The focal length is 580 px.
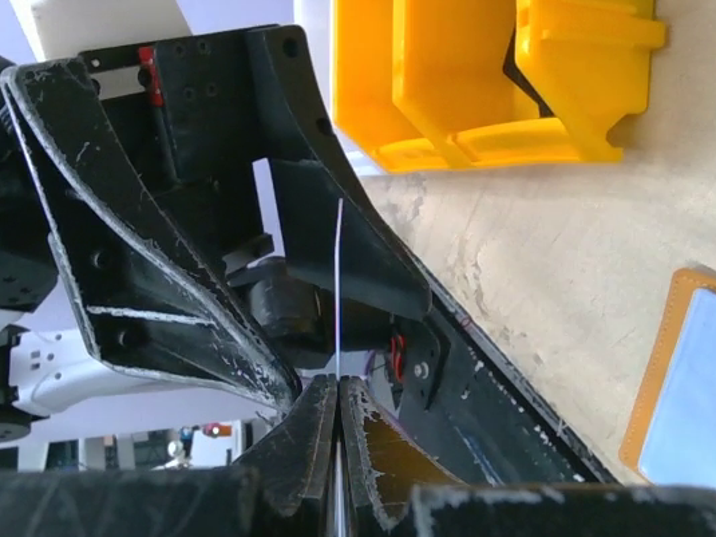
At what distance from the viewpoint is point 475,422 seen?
16.55 inches

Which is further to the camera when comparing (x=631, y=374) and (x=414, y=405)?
(x=414, y=405)

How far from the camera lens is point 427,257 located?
19.39 inches

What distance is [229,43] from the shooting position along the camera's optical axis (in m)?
0.217

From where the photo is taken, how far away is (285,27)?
22.1cm

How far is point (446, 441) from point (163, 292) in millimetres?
326

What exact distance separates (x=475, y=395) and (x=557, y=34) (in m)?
0.262

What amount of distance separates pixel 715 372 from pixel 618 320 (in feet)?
0.204

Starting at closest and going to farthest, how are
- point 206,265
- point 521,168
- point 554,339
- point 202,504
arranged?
1. point 202,504
2. point 206,265
3. point 554,339
4. point 521,168

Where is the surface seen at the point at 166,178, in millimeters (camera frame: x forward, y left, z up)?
(214, 71, 33)

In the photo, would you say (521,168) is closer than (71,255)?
No

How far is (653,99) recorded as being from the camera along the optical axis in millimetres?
272

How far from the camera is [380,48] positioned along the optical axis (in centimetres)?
44.7

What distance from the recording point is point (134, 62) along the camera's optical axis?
0.655 feet

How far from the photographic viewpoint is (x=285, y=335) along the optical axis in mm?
457

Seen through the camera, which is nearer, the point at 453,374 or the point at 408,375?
the point at 453,374

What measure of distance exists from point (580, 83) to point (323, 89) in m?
0.340

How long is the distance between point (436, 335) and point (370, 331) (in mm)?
75

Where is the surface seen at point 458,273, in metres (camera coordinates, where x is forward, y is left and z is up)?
(0.445, -0.076, -0.004)

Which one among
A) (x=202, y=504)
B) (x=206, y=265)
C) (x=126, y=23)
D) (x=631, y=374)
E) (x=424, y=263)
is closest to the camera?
(x=202, y=504)

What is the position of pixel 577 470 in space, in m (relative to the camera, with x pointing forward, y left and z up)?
(0.326, -0.124, -0.115)

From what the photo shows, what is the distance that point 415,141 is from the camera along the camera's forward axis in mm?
400

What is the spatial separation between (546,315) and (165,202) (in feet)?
0.770
